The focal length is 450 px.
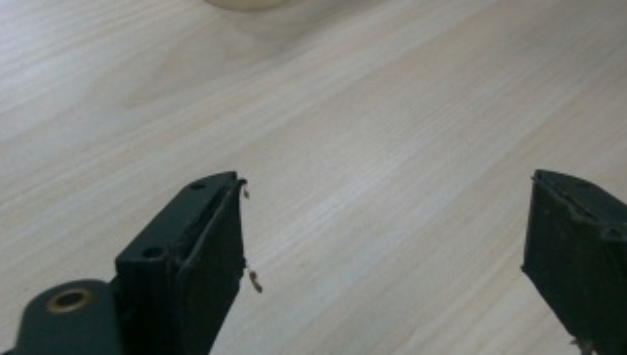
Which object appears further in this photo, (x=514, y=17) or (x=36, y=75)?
(x=514, y=17)

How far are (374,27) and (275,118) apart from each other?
9.2 cm

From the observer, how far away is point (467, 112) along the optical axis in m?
0.228

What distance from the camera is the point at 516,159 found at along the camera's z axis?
213 mm

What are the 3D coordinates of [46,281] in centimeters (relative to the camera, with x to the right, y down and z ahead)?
(-9.5, 3.7, 16.7)

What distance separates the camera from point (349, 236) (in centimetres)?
18.5

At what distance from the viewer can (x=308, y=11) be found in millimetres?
263

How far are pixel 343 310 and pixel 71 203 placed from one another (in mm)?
116

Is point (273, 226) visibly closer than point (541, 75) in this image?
Yes

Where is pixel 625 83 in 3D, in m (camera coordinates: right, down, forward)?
(0.190, -0.057, 0.254)

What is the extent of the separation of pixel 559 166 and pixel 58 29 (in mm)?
265

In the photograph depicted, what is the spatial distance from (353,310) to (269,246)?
0.041 metres

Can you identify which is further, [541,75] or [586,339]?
[541,75]

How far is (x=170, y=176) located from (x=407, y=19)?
168 millimetres

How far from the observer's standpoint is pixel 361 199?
19.5cm

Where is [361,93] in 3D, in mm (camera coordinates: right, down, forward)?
(26, -43, 230)

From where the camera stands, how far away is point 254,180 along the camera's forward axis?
0.196 meters

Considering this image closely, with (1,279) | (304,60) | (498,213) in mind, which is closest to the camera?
(1,279)

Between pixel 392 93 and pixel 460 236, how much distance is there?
0.085 m

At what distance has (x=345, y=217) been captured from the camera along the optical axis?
19.0 cm

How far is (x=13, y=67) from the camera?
0.222m

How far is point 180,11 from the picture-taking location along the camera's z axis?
25.3 cm

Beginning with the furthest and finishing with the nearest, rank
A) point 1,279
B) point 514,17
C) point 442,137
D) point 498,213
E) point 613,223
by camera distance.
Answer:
point 514,17 > point 442,137 > point 498,213 > point 1,279 > point 613,223
